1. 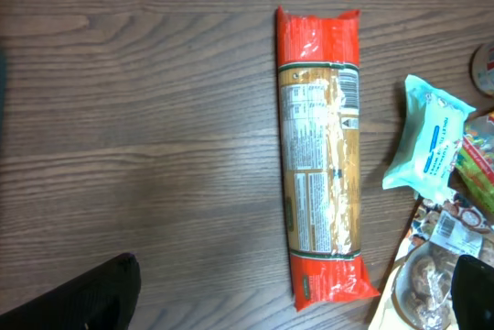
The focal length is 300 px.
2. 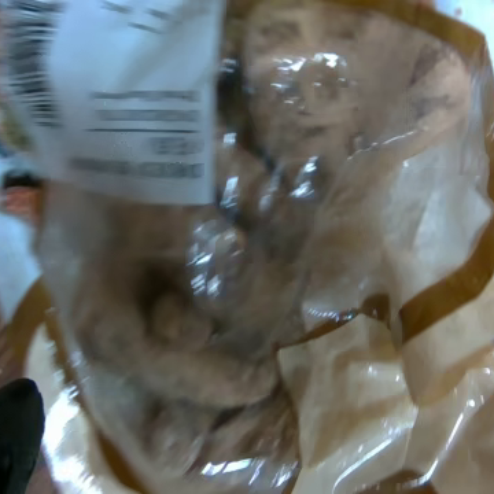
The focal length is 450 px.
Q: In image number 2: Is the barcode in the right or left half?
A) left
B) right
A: A)
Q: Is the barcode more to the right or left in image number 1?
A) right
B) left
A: A)
